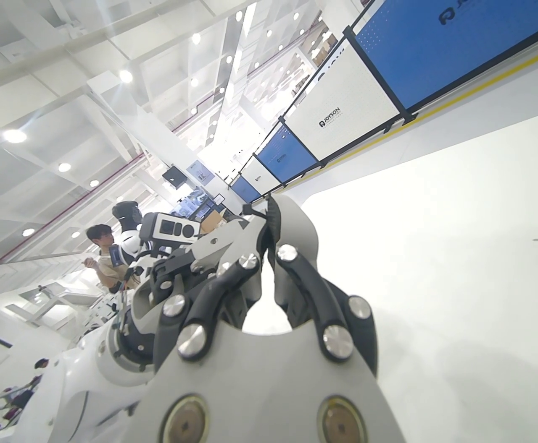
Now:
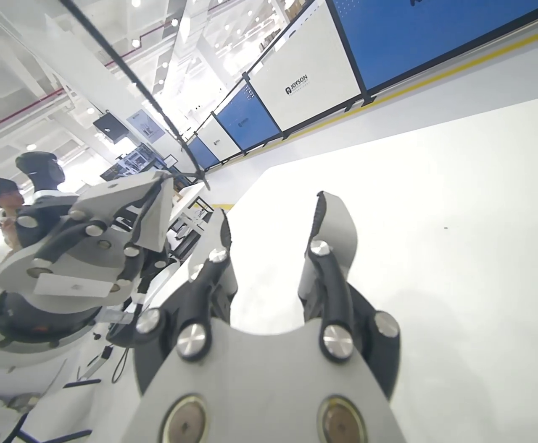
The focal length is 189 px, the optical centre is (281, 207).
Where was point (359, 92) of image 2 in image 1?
[397, 112]
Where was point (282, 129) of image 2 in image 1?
[319, 159]
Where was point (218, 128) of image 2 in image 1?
[259, 166]
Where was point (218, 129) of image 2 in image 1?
[259, 167]
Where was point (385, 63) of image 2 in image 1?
[420, 81]
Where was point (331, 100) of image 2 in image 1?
[367, 125]
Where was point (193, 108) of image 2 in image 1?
[237, 152]
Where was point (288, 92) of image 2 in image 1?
[322, 125]
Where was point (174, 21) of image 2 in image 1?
[221, 89]
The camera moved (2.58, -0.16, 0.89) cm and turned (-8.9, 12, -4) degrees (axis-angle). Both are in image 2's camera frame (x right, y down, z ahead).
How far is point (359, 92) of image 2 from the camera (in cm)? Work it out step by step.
Match in image 1: (397, 112)
Lens distortion: small
Without the rotation = (397, 112) rotated by (8.9, -12, 4) degrees = (362, 92)
Disparity in x = 362 - 359 = 3 px, too small to triangulate
Depth by eye ≈ 222.7 cm
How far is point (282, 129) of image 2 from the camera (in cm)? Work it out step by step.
Match in image 1: (319, 159)
Lens distortion: small
Without the rotation = (319, 159) rotated by (8.9, -12, 4) degrees = (284, 129)
Disparity in x = 284 - 282 = 2 px, too small to triangulate
Depth by eye ≈ 309.1 cm
